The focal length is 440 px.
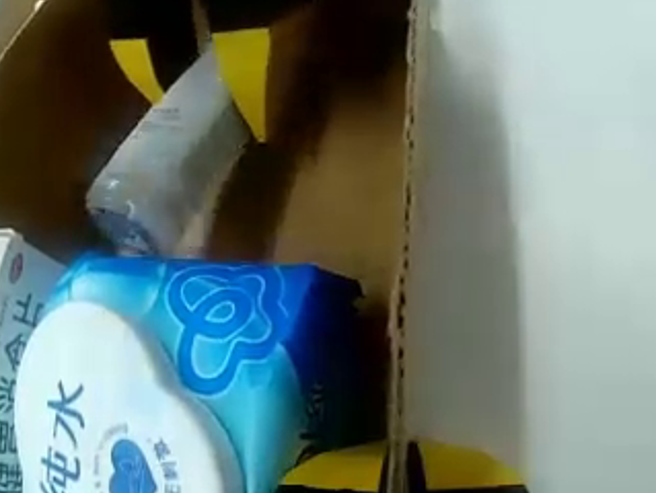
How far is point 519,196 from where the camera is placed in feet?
0.48

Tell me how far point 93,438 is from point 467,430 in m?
0.10

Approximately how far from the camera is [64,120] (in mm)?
159

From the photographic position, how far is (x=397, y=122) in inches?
6.73

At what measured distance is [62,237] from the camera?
159 millimetres

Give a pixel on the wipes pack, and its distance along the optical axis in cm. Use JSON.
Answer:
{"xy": [153, 411], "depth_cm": 8.1}

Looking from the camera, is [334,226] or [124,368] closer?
[124,368]

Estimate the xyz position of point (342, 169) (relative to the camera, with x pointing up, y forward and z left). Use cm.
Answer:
(3.0, 16.8, -0.5)

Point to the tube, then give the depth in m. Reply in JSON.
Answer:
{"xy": [167, 165], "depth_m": 0.120}

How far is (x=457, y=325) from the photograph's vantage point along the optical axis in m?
0.14

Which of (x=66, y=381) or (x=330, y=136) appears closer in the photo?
(x=66, y=381)

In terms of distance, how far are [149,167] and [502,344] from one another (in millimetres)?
121

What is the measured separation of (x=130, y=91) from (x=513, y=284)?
0.645 ft

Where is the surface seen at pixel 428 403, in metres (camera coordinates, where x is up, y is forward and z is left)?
(-0.049, 0.127, -0.031)

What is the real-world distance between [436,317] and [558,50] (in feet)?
0.47

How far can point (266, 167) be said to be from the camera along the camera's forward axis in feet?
0.58

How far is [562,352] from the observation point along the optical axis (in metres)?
0.12

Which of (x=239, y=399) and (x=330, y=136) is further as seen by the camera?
(x=330, y=136)

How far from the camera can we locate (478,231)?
146 mm
